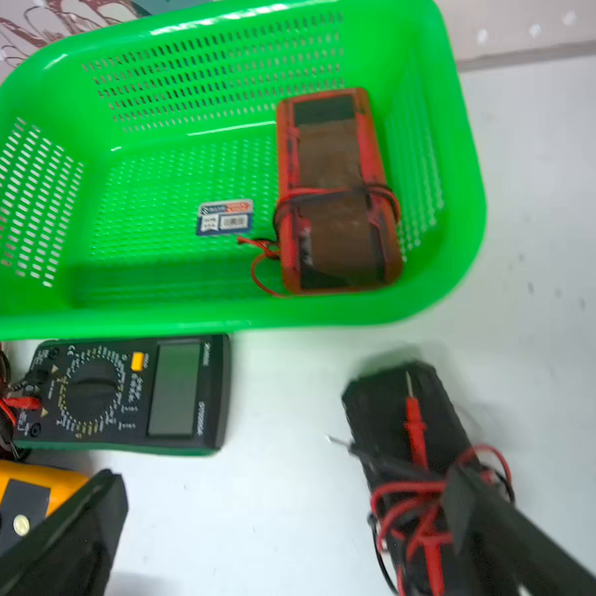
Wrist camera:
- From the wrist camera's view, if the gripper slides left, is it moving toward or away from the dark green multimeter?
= toward
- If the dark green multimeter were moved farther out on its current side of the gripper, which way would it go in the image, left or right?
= left
